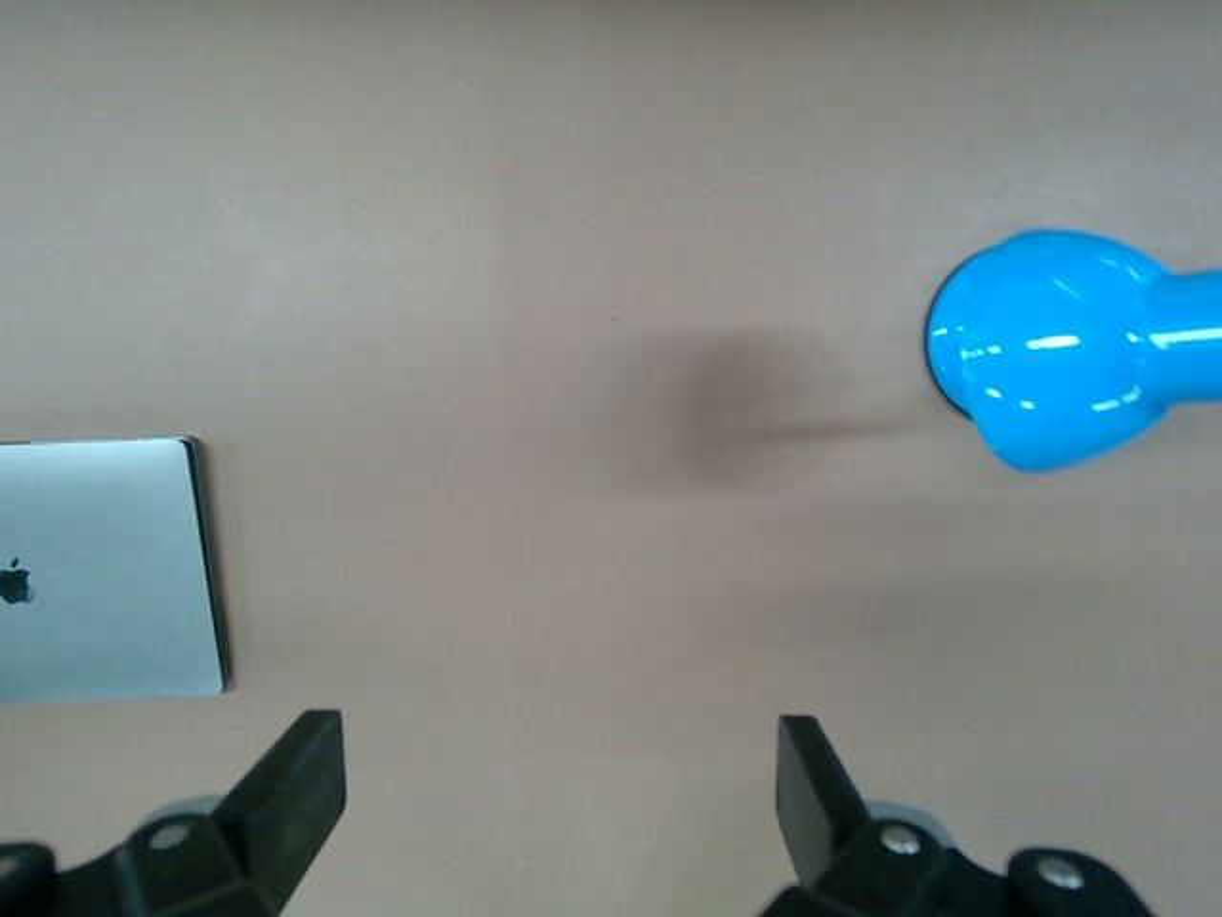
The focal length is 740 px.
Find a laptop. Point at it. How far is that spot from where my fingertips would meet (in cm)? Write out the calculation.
Where the fingertips would meet: pixel (567, 730), depth ≈ 16.4 cm
Laptop: pixel (107, 610), depth ≈ 58.3 cm
Ahead = object depth - fingertip depth = 58.3 - 16.4 = 41.9 cm
Right of the fingertips ≈ -39.4 cm
Down from the fingertips ≈ 5.9 cm
Distance = √(ahead² + right² + down²) = √(41.9² + (-39.4)² + 5.9²) = 57.8 cm
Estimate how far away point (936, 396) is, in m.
0.57
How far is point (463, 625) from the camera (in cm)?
59.8
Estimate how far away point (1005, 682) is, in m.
0.61
